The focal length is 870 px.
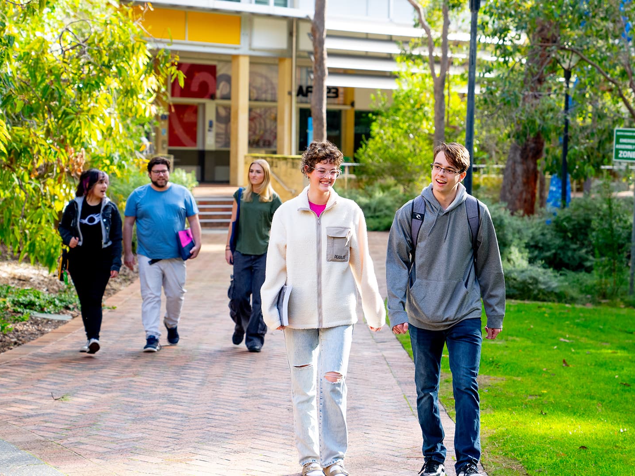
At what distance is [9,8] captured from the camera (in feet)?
30.8

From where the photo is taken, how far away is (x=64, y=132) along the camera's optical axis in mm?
9267

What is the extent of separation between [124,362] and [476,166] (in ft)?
70.3

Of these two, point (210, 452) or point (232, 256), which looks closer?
point (210, 452)

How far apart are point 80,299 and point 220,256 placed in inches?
372

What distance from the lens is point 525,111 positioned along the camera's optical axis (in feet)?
54.2

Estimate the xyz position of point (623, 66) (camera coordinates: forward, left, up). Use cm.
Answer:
(1643, -580, 325)

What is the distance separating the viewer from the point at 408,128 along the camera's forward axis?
2773cm

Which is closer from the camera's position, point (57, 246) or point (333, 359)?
point (333, 359)

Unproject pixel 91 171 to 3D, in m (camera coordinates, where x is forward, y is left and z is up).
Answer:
(8.33, 2.14, 0.63)

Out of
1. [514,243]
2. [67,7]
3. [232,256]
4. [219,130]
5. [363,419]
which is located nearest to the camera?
[363,419]

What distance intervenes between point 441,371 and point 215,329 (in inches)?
120

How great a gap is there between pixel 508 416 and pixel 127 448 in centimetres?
278

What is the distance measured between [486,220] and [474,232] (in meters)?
0.10

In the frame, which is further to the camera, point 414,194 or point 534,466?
point 414,194

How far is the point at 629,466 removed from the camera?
17.4ft

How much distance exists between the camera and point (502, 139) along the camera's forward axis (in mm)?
21552

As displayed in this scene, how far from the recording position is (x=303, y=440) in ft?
16.3

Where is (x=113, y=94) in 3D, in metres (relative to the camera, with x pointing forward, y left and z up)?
(10.32, 2.40, 1.70)

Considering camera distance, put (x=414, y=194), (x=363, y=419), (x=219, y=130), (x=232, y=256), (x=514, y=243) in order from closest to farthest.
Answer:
1. (x=363, y=419)
2. (x=232, y=256)
3. (x=514, y=243)
4. (x=414, y=194)
5. (x=219, y=130)

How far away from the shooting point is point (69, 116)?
903 centimetres

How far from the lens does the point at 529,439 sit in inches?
230

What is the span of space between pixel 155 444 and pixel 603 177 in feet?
57.2
